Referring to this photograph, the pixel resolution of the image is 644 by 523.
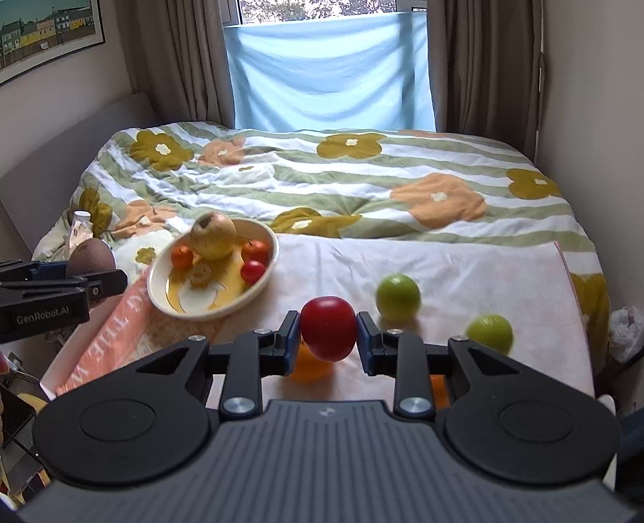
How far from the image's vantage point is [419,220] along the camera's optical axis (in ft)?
2.50

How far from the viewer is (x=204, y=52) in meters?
1.28

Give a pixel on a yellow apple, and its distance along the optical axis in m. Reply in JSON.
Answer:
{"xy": [214, 236], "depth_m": 0.403}

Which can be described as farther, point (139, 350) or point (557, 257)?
point (557, 257)

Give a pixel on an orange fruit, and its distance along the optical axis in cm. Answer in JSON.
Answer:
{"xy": [311, 369], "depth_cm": 26.6}

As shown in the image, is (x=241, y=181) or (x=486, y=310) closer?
(x=486, y=310)

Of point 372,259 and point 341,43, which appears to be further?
point 341,43

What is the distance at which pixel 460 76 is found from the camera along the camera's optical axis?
1156 mm

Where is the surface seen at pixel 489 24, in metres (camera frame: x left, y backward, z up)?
(-0.744, -0.922, 1.011)

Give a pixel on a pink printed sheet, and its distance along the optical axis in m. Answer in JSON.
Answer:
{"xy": [116, 334], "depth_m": 0.340}

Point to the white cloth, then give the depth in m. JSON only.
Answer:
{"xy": [463, 273], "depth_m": 0.375}

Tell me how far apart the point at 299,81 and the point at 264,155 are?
2.036 feet

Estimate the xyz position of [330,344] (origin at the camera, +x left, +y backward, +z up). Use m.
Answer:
(-0.002, -0.129, -0.043)

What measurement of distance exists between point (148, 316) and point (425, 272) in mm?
394

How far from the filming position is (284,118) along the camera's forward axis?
161.5 centimetres

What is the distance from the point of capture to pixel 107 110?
1144 millimetres

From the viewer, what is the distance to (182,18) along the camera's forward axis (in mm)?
1104

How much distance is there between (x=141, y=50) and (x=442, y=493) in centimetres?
201.7

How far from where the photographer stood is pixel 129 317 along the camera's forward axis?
14.42 inches

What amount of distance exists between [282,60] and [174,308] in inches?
59.67

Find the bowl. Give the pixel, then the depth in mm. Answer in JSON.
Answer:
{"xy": [265, 276], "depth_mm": 363}

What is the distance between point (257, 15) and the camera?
49.67 inches

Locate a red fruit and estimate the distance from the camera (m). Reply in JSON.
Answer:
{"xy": [328, 328], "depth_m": 0.129}
